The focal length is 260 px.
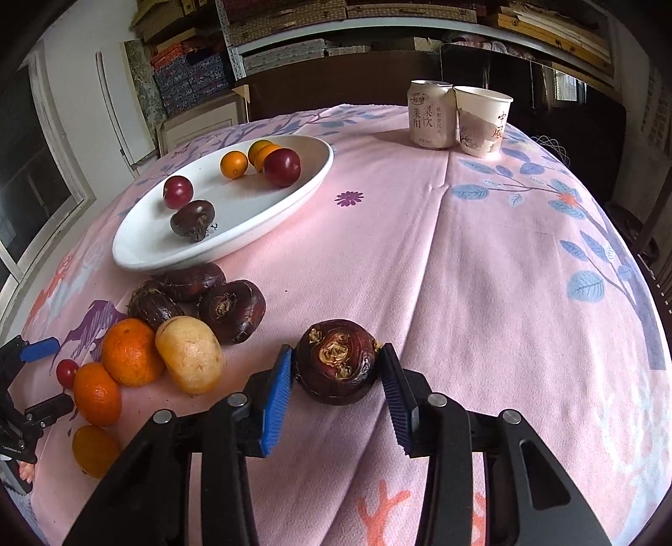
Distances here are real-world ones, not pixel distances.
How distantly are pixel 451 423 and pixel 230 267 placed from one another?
0.18 meters

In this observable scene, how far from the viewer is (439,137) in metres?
0.27

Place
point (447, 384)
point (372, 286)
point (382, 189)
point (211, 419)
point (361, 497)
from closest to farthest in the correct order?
point (211, 419) < point (361, 497) < point (447, 384) < point (372, 286) < point (382, 189)

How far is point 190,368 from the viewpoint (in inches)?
4.12

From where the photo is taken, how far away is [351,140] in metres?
0.33

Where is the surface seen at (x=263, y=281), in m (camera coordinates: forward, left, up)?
(0.175, 0.052, 0.003)

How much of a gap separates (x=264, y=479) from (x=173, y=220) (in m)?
0.21

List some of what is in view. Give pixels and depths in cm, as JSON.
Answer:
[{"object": "plate", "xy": [139, 256], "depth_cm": 20.1}, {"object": "pale yellow fruit", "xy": [189, 355], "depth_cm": 10.7}, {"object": "cloth", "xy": [462, 273], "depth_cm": 15.0}, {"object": "dark chestnut", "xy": [336, 361], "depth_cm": 10.4}]

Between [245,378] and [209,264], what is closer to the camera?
[245,378]

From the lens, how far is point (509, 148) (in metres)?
0.26

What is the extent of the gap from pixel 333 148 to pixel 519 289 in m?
0.29

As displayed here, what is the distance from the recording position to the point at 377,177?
0.24 metres

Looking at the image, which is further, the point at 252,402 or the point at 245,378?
the point at 245,378

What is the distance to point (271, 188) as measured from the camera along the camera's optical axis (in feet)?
0.82

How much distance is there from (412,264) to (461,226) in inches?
2.25

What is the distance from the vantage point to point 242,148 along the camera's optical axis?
1.017ft

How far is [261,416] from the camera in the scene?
0.225 feet

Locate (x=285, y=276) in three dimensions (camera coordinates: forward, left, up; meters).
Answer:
(0.175, 0.036, 0.007)
